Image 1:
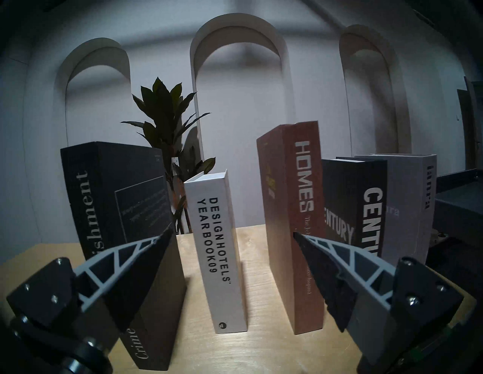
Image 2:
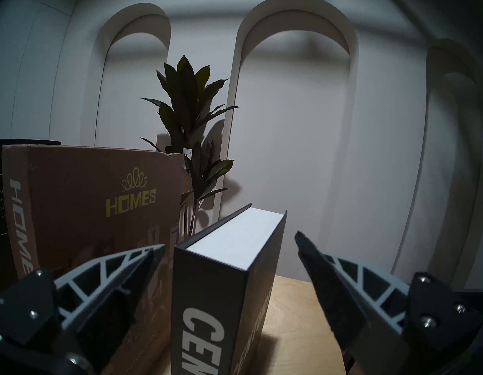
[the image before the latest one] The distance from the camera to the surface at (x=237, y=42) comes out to 1.51 m.
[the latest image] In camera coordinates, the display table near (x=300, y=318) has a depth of 0.36 m.
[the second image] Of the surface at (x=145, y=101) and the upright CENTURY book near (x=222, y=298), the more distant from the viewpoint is the surface at (x=145, y=101).
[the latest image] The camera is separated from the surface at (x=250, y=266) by 0.11 m.
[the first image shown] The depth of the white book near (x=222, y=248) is 0.22 m.
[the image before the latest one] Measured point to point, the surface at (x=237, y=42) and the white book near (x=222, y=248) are 1.87 m apart.
